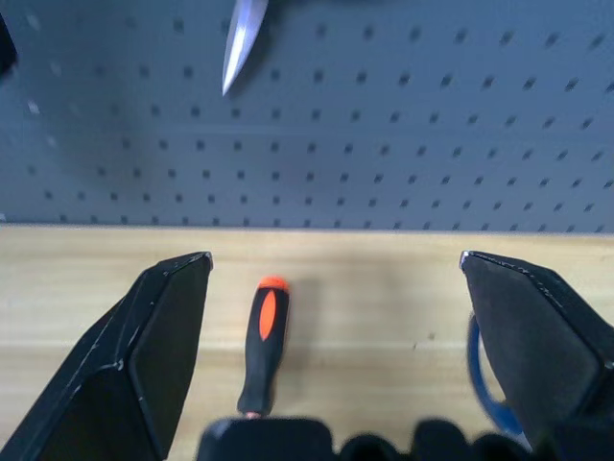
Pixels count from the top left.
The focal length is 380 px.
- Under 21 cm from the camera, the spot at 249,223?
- No.
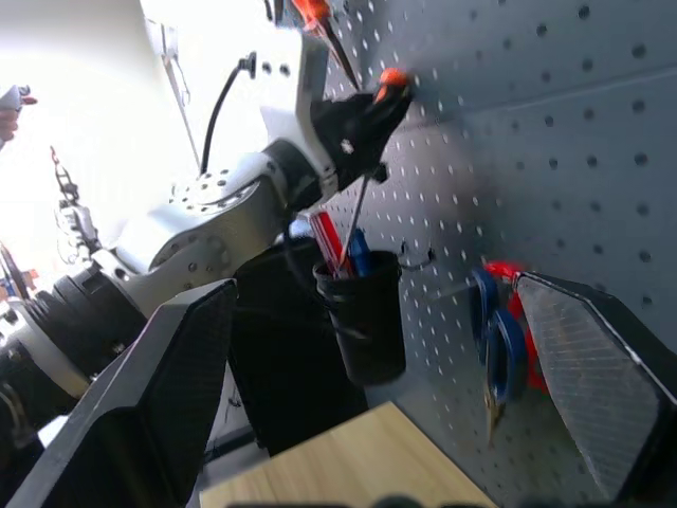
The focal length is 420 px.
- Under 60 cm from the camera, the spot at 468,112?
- Yes.
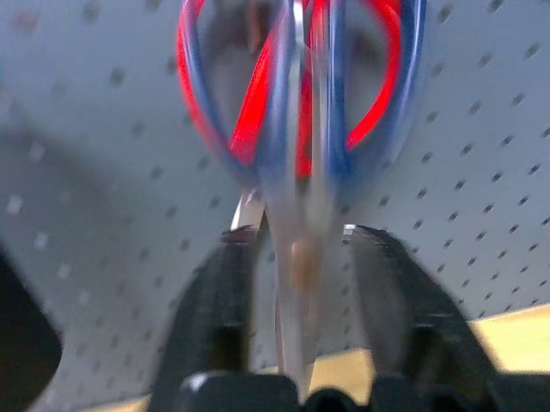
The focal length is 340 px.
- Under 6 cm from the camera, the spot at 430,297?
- No.
